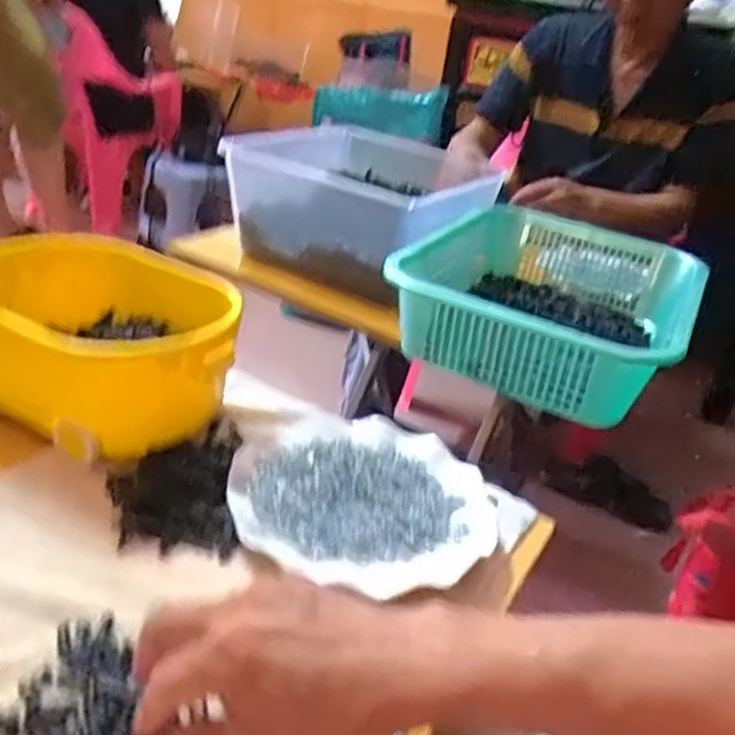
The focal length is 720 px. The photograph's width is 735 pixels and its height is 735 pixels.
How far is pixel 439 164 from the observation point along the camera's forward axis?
3.617ft

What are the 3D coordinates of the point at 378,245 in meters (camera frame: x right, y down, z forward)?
(0.016, -0.167, 0.993)

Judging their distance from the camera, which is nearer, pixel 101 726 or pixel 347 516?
pixel 101 726

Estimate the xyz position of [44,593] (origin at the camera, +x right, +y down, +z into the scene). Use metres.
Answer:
(-0.187, 0.131, 0.417)

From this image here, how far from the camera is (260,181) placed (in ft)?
3.056

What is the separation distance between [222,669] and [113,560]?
7.07 inches

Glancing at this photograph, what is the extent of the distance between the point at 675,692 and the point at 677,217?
1.257m

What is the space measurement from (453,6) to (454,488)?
5.836 ft

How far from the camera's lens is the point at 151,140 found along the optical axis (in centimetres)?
211.6

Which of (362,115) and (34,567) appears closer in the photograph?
(34,567)

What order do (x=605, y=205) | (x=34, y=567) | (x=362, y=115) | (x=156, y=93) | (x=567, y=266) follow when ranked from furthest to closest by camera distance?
(x=156, y=93)
(x=362, y=115)
(x=605, y=205)
(x=567, y=266)
(x=34, y=567)

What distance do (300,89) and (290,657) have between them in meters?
2.506

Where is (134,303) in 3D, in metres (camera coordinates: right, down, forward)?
(-0.212, -0.058, 0.656)

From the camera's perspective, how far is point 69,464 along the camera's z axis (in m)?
0.520

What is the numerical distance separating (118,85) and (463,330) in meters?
1.732

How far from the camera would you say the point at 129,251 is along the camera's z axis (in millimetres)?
629

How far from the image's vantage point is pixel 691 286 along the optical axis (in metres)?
0.876

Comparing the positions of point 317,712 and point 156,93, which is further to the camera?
point 156,93

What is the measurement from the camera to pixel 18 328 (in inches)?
19.19

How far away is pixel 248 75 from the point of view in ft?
8.527

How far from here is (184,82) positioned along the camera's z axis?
2168 mm

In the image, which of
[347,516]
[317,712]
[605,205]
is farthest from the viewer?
[605,205]

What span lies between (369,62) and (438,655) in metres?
2.399
